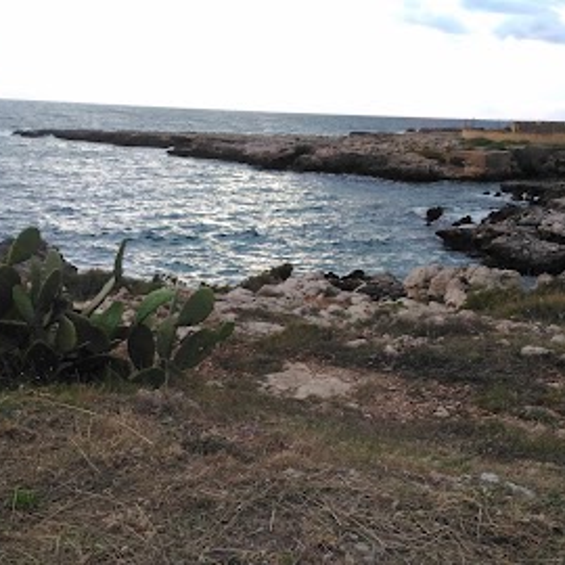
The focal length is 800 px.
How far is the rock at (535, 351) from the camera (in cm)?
886.7
